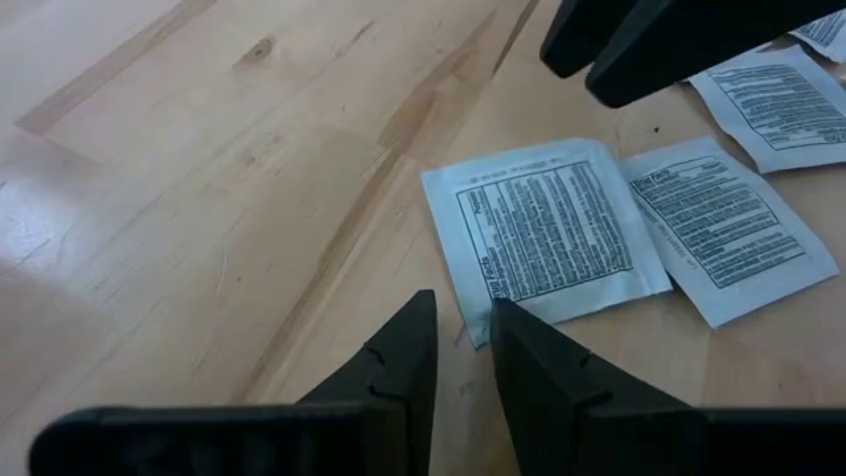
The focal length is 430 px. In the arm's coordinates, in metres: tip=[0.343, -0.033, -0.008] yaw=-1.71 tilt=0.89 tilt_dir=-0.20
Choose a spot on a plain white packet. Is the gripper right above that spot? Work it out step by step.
Plain white packet: at (773, 98)
Going straight down, the gripper lands at: (466, 316)
Gap right in the image ≈ 0.111 m
Gap up in the image ≈ 0.080 m
Image right, in the arm's axes = (cos(yaw), sin(yaw)) = (cos(-1.71), sin(-1.71)) = (-0.139, -0.990)
Image up, in the arm's axes = (-sin(yaw), cos(yaw)) = (0.990, -0.139)
Move = gap right · image right + gap up · image up = 0.111 · (-0.139, -0.990) + 0.080 · (0.990, -0.139) = (0.064, -0.121) m
Target = tip + move = (0.343, -0.033) + (0.064, -0.121) = (0.407, -0.154) m
Distance to move = √(0.064² + (-0.121)²) = 0.137 m
Lined up (within 0.02 m)? 0.137 ≥ 0.02, so no
